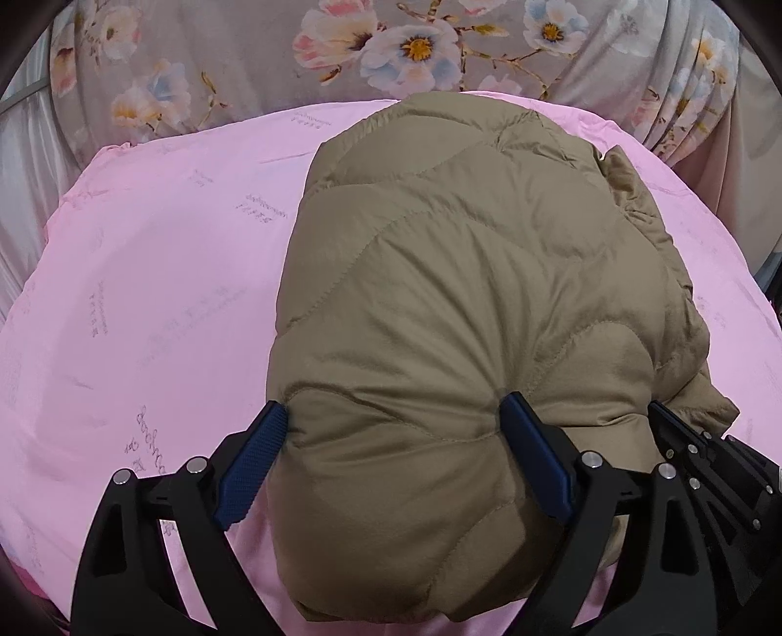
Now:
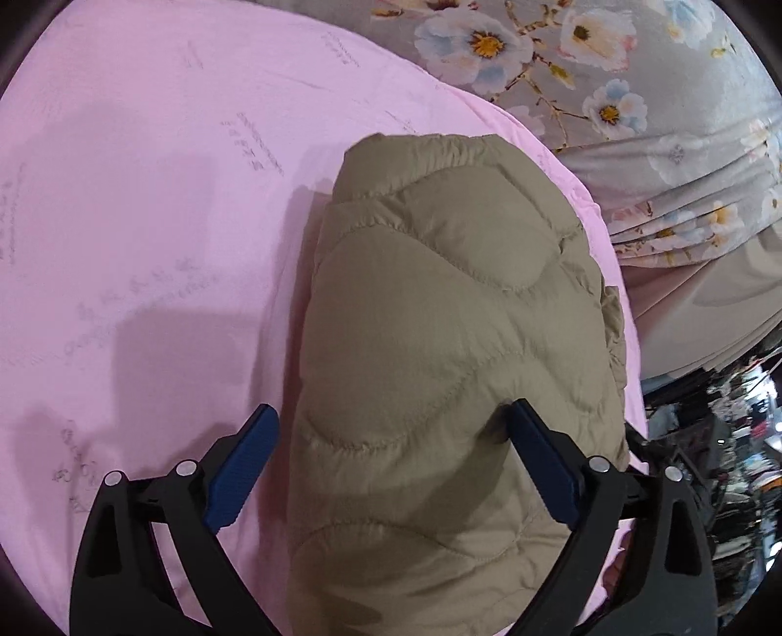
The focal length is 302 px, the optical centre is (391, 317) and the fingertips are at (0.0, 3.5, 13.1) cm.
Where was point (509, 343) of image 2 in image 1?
[409, 207]
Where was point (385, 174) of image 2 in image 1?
[327, 164]
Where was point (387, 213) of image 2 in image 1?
[323, 182]
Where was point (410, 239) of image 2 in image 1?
[335, 188]
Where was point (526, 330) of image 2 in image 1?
[429, 194]
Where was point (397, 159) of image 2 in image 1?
[333, 151]
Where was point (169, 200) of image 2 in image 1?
[206, 260]
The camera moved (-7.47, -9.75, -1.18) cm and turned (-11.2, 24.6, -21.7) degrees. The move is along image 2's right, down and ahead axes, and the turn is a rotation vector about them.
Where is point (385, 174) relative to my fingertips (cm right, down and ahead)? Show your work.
In image 1: (327, 164)
Lens distortion: too large to triangulate
Estimated depth ≈ 15.1 cm
Right of the camera ≈ -0.3 cm
Down from the camera ≈ -7.8 cm
Offset = (right, down, depth) - fingertips = (-0.3, -7.8, 15.1) - (0.0, 3.5, 13.1) = (-0.3, -11.3, 2.0) cm
Would the fingertips close on that exact spot? no
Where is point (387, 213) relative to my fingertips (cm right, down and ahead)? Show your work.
In image 1: (323, 182)
Lens distortion: too large to triangulate
Estimated depth ≈ 13.9 cm
Right of the camera ≈ -0.2 cm
Down from the camera ≈ -5.0 cm
Offset = (right, down, depth) - fingertips = (-0.2, -5.0, 13.9) - (0.0, 3.5, 13.1) = (-0.2, -8.5, 0.8) cm
Would the fingertips close on that exact spot? no
